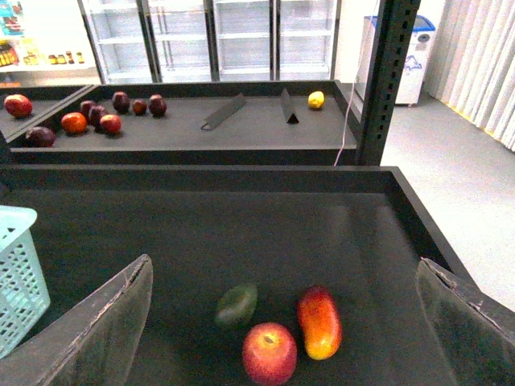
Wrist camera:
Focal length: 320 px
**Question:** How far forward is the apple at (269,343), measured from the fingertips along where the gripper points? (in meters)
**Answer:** About 0.203 m

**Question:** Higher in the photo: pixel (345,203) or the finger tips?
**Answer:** Pixel (345,203)

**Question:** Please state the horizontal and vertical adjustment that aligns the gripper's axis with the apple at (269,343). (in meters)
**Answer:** Right by 0.007 m and down by 0.326 m

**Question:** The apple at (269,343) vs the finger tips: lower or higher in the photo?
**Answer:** Lower

